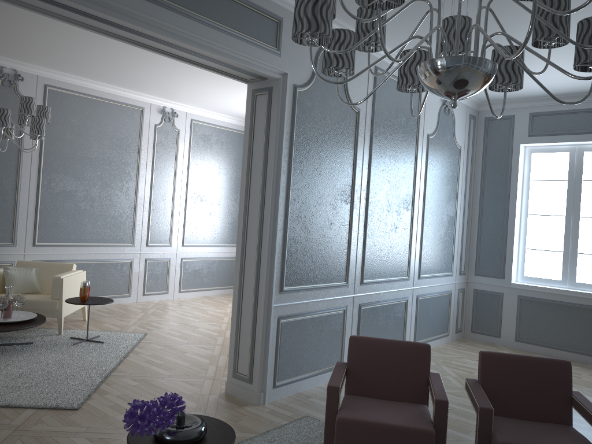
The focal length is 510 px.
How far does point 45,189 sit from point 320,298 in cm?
375

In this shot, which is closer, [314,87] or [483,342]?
[314,87]

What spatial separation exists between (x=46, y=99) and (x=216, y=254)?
127 inches

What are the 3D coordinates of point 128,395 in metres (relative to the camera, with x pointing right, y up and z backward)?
(-1.12, -1.22, -3.43)

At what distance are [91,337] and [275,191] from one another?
2612 millimetres

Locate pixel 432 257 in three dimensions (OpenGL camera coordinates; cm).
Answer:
(140, -46, -527)

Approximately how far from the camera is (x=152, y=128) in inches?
271

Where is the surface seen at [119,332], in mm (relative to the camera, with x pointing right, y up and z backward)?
(-1755, -1187, -5109)

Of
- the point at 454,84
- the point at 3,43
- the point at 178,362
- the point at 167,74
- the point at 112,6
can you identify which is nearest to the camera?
the point at 454,84

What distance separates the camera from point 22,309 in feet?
15.9

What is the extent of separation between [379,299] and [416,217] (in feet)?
3.14

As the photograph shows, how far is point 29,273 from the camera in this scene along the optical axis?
5.19 meters

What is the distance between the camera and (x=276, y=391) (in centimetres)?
353

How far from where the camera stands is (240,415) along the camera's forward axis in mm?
3230

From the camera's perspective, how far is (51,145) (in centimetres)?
589

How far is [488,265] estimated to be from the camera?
5.86m

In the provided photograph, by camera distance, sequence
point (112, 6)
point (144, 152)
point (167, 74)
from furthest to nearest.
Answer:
point (144, 152) → point (167, 74) → point (112, 6)

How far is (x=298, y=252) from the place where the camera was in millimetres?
3643

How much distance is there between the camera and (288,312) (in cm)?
360

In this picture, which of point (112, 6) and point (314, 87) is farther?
point (314, 87)

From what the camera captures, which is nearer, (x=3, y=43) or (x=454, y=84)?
(x=454, y=84)

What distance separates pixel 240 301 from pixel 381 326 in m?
1.57

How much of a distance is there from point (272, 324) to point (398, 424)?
1312 mm
